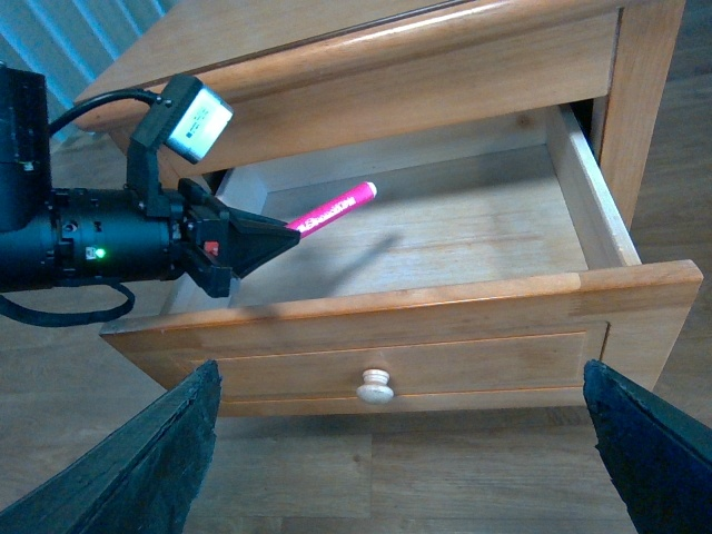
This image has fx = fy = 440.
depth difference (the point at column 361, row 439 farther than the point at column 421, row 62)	32.0 cm
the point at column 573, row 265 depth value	36.4 cm
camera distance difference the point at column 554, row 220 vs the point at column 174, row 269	13.8 cm
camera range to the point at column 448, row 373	30.2 cm
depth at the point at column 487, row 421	60.0 cm
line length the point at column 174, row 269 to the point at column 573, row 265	30.5 cm
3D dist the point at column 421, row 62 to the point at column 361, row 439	50.5 cm
